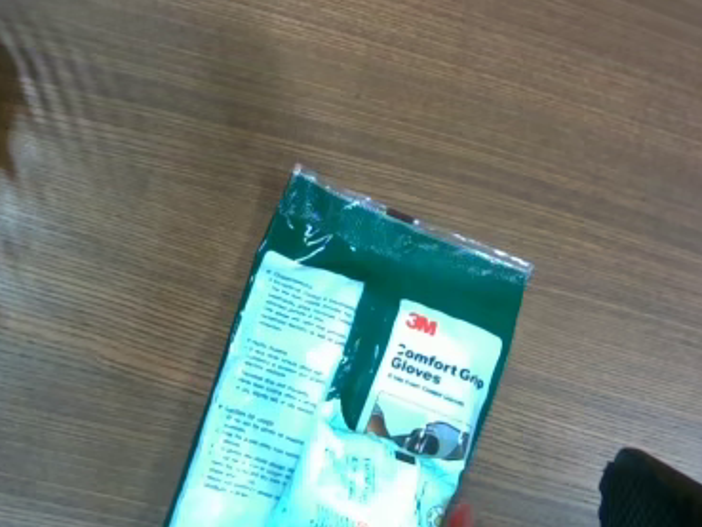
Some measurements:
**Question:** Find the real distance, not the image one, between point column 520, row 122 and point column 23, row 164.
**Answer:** Around 26.5 cm

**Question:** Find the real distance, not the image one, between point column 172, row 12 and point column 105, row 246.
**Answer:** Around 12.9 cm

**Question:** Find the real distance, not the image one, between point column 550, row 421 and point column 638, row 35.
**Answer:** Around 23.2 cm

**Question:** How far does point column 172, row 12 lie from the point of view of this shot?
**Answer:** Around 31.8 cm

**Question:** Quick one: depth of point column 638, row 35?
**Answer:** Around 38.4 cm

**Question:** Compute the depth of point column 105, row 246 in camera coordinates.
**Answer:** Around 29.4 cm

